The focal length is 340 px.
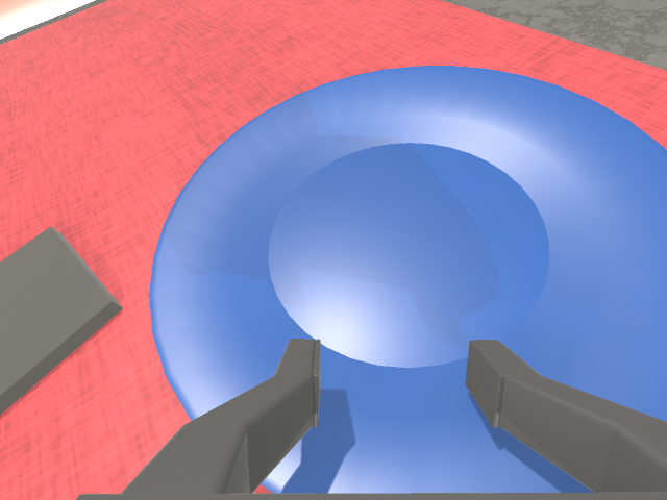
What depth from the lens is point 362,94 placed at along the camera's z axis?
0.700 feet

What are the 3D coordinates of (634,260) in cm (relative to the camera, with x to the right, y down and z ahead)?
(11.2, 0.4, 12.8)

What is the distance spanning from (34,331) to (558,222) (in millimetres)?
248

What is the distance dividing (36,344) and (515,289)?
215 mm

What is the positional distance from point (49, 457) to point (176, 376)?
0.229 feet

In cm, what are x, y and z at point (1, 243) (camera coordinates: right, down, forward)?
(-21.1, -0.4, 21.9)

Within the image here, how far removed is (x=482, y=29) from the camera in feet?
0.88

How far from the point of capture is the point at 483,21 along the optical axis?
27.4 cm

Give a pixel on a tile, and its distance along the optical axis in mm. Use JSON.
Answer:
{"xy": [46, 310], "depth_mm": 170}

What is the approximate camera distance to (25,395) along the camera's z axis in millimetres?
155

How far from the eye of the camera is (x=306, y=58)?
0.29 m

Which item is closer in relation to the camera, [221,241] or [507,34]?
[221,241]

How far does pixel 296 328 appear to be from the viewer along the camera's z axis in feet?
0.48

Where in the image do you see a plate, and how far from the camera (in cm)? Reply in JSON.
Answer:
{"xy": [418, 270], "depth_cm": 15.3}

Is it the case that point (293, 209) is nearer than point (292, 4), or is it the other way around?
point (293, 209)

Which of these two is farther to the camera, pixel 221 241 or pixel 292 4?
pixel 292 4

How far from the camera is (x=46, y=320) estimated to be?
167 millimetres

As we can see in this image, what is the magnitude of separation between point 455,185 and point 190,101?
22.6 centimetres

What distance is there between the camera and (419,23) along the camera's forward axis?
289mm
